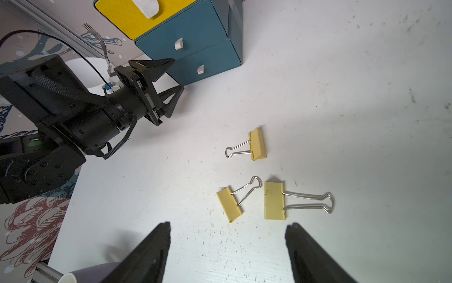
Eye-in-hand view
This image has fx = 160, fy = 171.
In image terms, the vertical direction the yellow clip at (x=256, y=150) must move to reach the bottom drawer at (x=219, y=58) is up.
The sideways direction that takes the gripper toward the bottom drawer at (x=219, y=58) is left.
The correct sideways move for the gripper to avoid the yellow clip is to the left.
